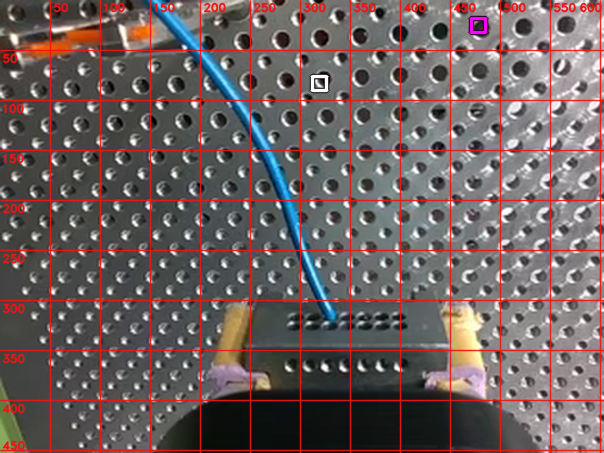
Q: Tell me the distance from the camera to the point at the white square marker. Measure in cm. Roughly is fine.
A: Close to 30 cm.
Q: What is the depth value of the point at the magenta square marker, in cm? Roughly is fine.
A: Roughly 28 cm from the viewpoint.
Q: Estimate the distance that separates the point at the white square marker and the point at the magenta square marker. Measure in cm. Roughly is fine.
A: roughly 9 cm
